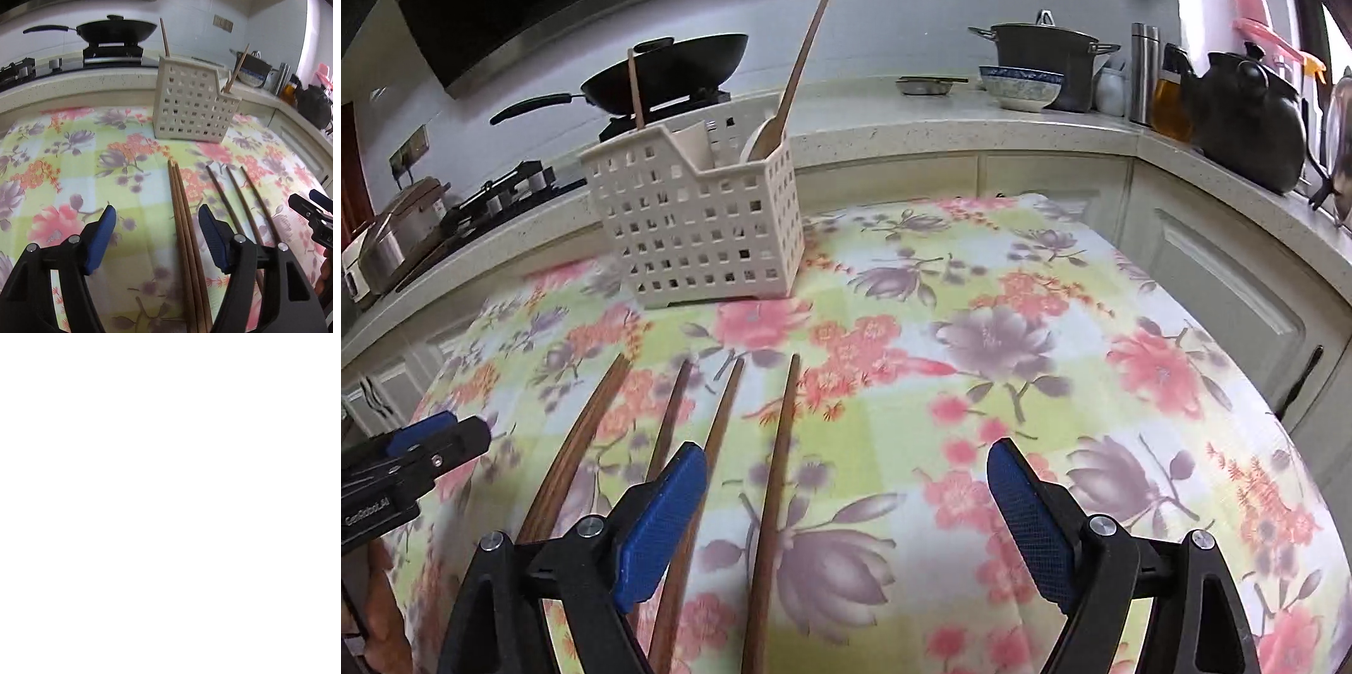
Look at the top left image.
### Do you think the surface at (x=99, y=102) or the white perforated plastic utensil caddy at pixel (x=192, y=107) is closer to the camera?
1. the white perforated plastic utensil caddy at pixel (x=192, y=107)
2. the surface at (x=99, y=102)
1

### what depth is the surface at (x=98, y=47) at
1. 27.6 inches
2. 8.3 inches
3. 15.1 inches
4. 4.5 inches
3

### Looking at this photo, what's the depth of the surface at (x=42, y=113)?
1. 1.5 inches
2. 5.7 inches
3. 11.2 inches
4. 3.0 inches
3

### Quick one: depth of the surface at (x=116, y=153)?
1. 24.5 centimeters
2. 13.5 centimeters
1

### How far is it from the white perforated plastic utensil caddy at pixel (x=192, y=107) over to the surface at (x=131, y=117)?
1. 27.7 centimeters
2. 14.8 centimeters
2

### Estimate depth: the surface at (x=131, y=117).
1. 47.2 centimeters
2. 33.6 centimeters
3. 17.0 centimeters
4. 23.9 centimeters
2

